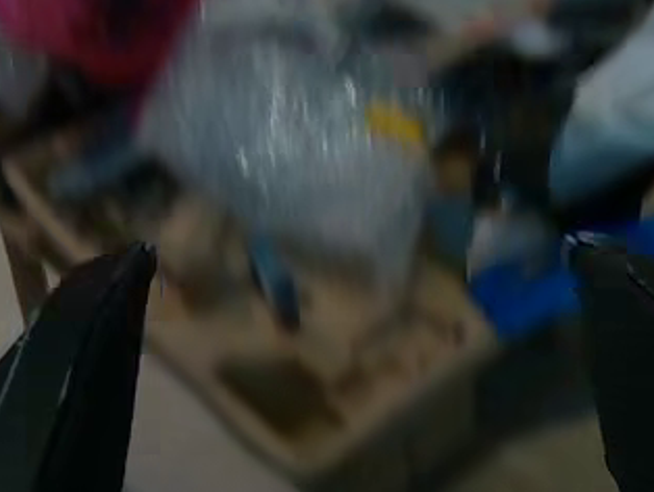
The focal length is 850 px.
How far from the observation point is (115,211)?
463 millimetres

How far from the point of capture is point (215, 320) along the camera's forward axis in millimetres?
375

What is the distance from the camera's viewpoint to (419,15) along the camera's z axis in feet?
1.456

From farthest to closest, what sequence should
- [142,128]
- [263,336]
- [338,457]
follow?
[142,128], [263,336], [338,457]

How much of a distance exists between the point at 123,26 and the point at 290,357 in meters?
0.234

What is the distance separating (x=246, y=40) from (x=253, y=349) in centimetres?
18.7

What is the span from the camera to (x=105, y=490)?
0.085 metres

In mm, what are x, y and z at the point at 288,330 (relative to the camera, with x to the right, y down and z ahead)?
(-17, 35, 364)

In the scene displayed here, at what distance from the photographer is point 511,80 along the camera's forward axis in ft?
1.407

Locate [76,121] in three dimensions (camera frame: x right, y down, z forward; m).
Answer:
(-0.164, -0.081, 0.533)

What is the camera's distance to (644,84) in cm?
35.6

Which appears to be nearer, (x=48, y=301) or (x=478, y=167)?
(x=48, y=301)

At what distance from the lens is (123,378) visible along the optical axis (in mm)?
93

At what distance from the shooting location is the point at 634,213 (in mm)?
319

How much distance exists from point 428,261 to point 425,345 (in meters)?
0.044

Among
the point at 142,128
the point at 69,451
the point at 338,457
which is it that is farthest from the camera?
the point at 142,128

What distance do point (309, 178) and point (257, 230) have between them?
0.036m

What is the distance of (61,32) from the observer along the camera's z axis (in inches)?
18.26

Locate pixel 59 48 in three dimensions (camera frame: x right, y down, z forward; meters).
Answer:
(-0.158, -0.116, 0.474)

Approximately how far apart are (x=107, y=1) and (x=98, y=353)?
1.365 ft

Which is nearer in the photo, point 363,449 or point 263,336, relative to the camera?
point 363,449

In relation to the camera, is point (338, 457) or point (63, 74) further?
point (63, 74)

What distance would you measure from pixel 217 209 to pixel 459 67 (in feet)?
0.485
